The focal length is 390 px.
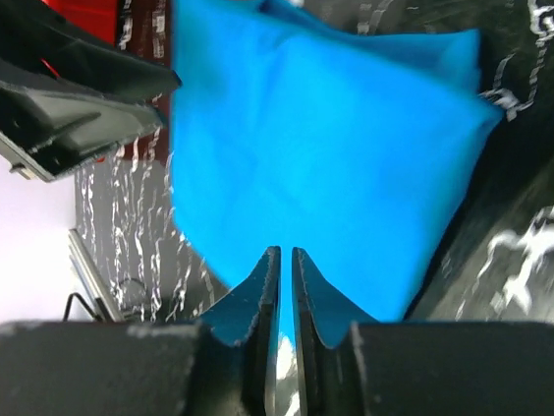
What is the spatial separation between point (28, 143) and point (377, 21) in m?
0.21

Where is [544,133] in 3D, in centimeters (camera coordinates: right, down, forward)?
(10.7, -3.0, 14.8)

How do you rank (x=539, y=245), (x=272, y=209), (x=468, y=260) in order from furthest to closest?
(x=272, y=209) → (x=468, y=260) → (x=539, y=245)

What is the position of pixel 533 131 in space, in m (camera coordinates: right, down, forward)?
(0.104, -0.031, 0.151)

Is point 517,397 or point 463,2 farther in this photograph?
point 463,2

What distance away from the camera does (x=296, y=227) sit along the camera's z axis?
0.23 metres

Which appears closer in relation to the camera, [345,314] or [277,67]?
[345,314]

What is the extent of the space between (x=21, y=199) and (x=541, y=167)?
87.9 centimetres

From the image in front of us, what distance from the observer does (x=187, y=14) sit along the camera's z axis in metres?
0.27

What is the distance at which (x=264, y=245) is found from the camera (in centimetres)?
25.6

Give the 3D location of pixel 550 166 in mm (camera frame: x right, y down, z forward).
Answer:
(109, -16, 149)

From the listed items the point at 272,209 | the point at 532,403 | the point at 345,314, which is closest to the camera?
the point at 532,403

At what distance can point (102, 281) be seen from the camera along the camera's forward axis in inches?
28.59

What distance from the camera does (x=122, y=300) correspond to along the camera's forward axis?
63.3 centimetres

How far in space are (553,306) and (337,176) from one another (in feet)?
0.37

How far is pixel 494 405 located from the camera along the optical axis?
29 mm

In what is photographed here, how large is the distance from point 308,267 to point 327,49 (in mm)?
120

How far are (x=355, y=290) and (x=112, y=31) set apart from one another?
0.43 m

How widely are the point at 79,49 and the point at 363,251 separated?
0.22m

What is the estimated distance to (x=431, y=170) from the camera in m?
0.17

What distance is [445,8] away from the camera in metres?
0.17

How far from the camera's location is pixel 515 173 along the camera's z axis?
0.16 m
